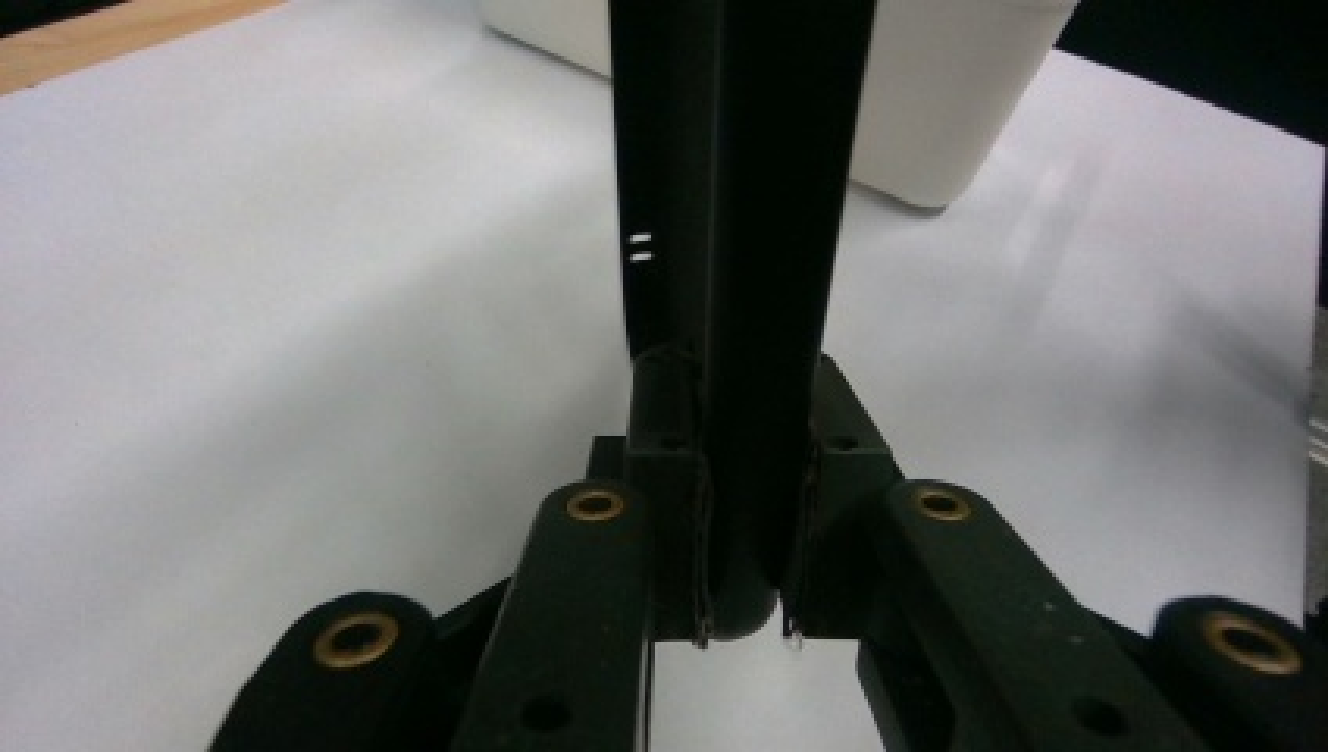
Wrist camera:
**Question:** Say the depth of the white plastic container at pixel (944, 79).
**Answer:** Approx. 24.5 cm.

